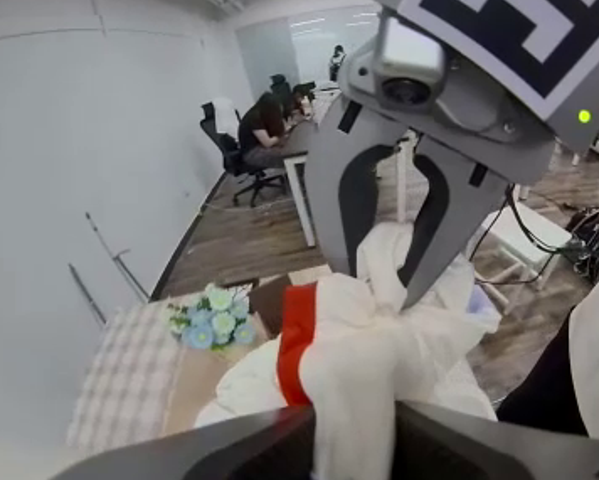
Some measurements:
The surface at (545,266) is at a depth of 1.07 m.
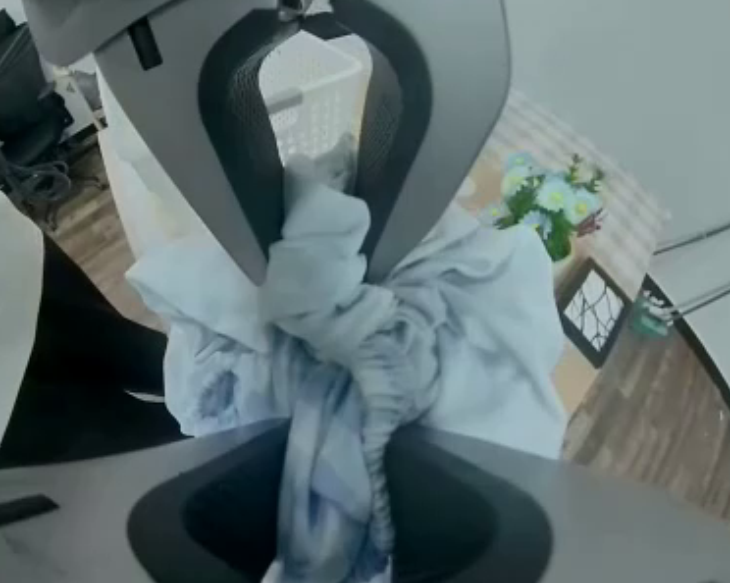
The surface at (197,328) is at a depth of 0.12 m.
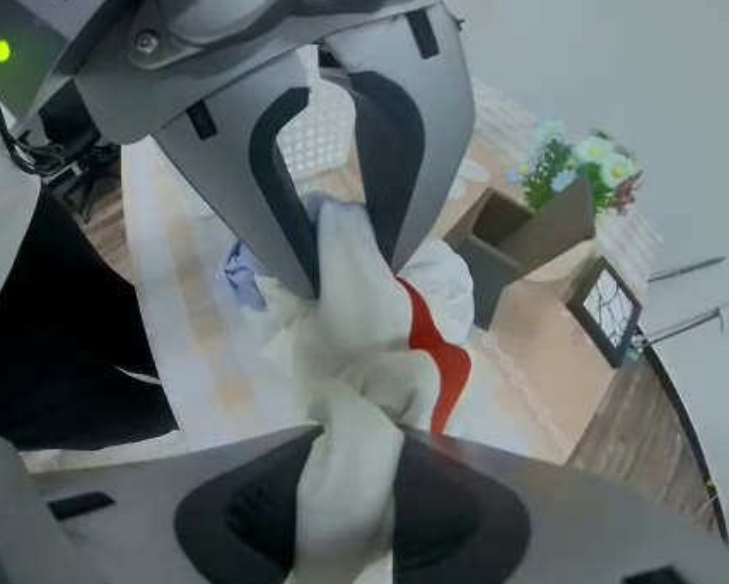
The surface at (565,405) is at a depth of 0.22 m.
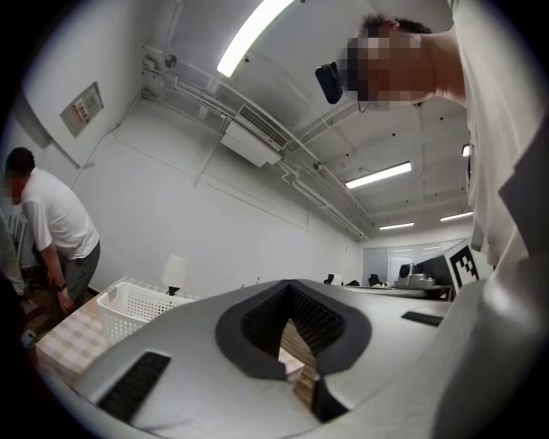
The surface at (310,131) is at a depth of 1.93 m.
